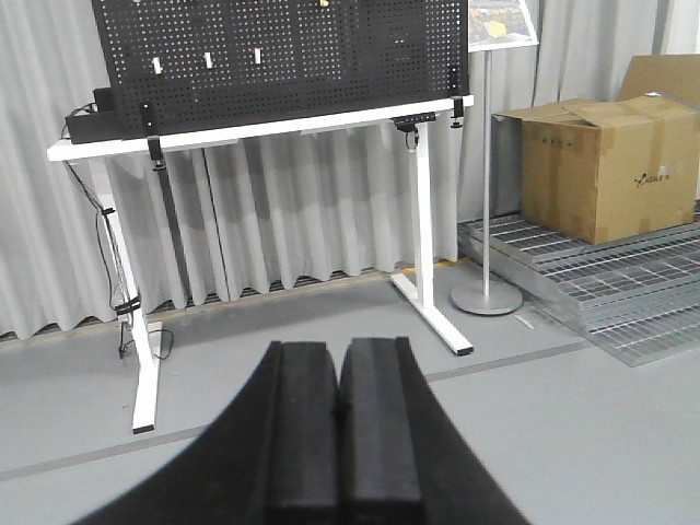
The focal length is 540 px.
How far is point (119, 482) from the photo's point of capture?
1.413m

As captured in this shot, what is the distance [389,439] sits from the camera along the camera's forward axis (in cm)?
8.6

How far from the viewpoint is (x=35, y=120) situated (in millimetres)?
2009

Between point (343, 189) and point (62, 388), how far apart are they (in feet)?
4.245

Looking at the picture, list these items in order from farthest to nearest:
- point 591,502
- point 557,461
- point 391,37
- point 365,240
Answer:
point 365,240, point 391,37, point 557,461, point 591,502

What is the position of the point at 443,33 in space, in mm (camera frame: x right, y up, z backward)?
(295, 580, -1523)

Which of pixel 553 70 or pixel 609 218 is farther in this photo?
pixel 553 70

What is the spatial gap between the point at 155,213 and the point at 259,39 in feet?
3.263

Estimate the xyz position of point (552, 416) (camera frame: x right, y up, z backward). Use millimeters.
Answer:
(597, -495, -1512)

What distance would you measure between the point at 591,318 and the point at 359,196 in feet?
3.421

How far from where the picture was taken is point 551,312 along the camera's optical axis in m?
2.005

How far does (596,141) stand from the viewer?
1955mm

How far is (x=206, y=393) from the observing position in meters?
1.753

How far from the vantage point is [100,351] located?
81.02 inches

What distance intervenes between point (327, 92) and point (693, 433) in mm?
1322

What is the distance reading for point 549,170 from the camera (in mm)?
2217

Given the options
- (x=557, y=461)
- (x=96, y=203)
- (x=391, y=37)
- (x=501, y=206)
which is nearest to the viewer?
(x=557, y=461)

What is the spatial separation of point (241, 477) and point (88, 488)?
1597 mm

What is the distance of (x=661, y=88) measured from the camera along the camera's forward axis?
229.2cm

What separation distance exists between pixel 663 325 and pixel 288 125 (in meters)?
1.439

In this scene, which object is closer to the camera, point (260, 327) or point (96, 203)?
point (96, 203)

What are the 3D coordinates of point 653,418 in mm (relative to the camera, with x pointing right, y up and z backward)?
(852, -487, -1467)

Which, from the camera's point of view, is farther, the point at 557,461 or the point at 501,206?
the point at 501,206
